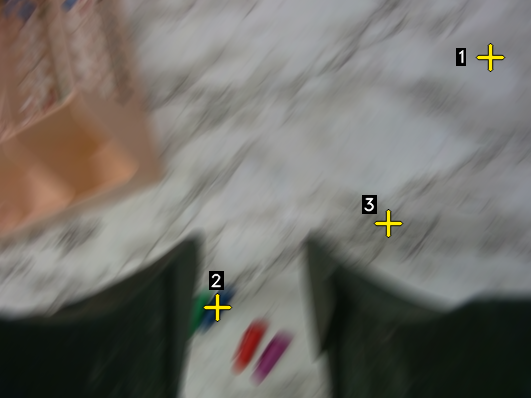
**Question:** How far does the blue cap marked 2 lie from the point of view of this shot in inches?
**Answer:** roughly 11.6 inches

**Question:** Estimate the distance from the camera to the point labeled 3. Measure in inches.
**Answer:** roughly 10.1 inches

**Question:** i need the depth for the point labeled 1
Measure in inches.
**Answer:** roughly 9.2 inches

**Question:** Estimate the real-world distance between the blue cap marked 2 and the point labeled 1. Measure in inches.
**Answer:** roughly 11.6 inches

